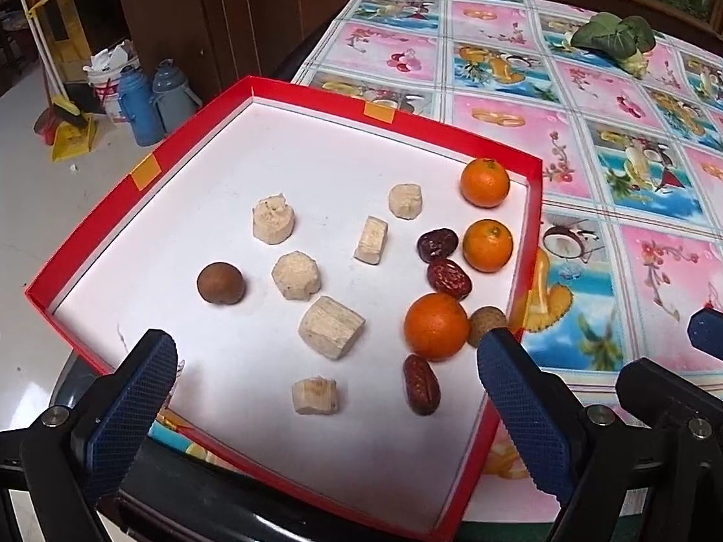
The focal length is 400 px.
Suppose a robot drags the brown round fruit at x=222, y=285 a little to the left. Relative to the image, is that away from the centre or toward the centre?
Answer: Away from the centre.
After flipping this image so top swaps with bottom, is the brown round fruit at x=222, y=285 on the right or left?
Answer: Left.
